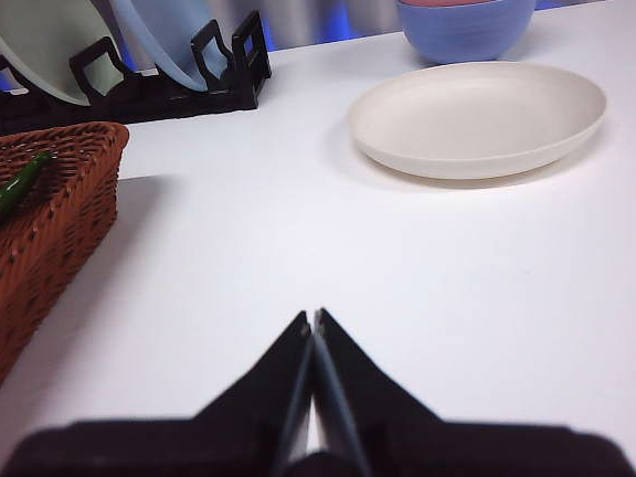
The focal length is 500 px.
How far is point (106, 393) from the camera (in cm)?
25.7
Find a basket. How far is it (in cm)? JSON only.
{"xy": [9, 278], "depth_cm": 24.5}
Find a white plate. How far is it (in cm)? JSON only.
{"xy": [473, 119], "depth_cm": 43.8}
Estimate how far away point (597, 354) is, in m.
0.228
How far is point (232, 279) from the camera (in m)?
0.316
